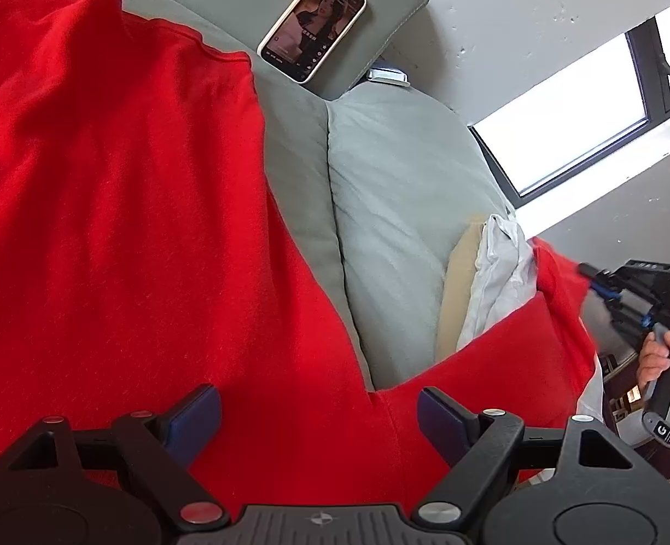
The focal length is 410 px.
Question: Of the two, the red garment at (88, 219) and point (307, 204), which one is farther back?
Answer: Point (307, 204).

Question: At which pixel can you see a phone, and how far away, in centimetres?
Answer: (313, 25), 45.5 centimeters

